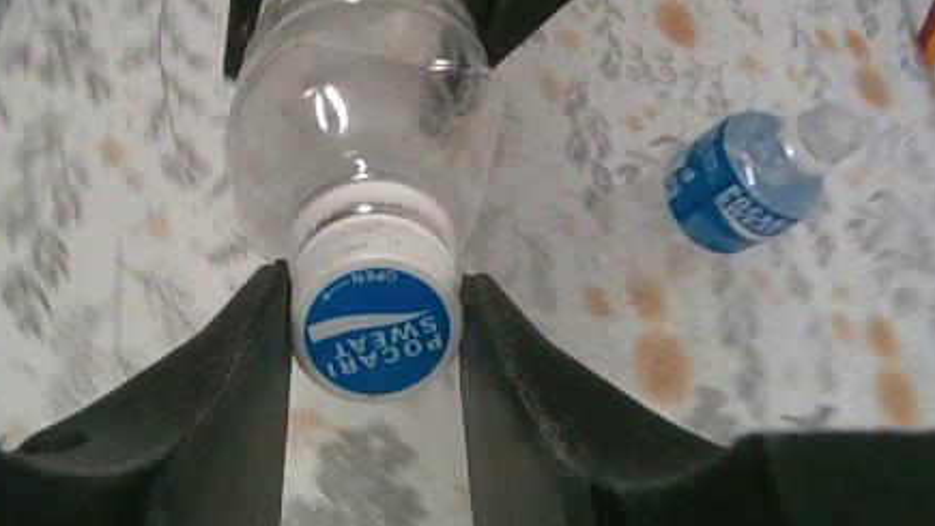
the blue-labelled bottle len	0.093 metres
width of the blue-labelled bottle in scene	0.059 metres
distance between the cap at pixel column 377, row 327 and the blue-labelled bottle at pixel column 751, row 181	0.332 metres
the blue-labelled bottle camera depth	0.397 metres
